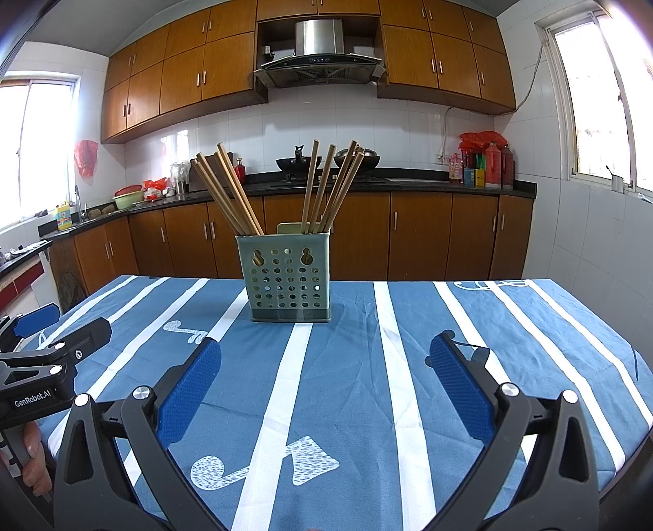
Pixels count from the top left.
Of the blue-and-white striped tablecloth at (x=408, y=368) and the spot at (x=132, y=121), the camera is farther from the spot at (x=132, y=121).
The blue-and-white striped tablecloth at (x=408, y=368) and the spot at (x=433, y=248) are 1.412 m apart.
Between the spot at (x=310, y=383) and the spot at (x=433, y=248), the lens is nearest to the spot at (x=310, y=383).
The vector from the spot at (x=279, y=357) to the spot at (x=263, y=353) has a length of 0.025 m.
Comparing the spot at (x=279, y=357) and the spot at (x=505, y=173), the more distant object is the spot at (x=505, y=173).
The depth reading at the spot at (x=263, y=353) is 0.322 m.
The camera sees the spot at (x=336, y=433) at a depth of 0.205 m.
